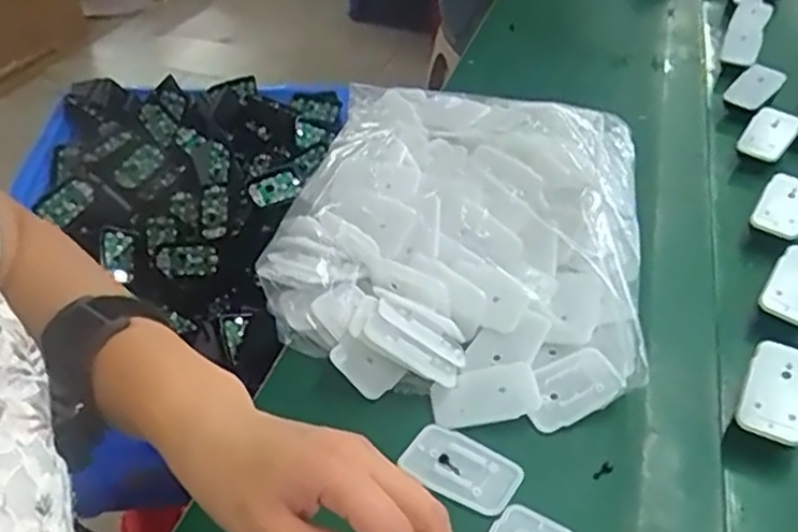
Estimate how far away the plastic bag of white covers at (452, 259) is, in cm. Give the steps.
Opposite edges: (256, 262), (640, 262)
Physical size ≈ 30.4 cm
Size in the image = 640 - 256 = 384 px
Focal length ≈ 730 px
Distance from the camera = focal length × physical size / size in the image = 730 × 30.4 / 384 = 57.8 cm
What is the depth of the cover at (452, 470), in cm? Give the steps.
Opposite edges: (411, 442), (512, 496)
Physical size ≈ 7.1 cm
Size in the image = √((512 - 411)² + (496 - 442)²) = 115 px
Distance from the camera = focal length × physical size / size in the image = 730 × 7.1 / 115 = 45.1 cm
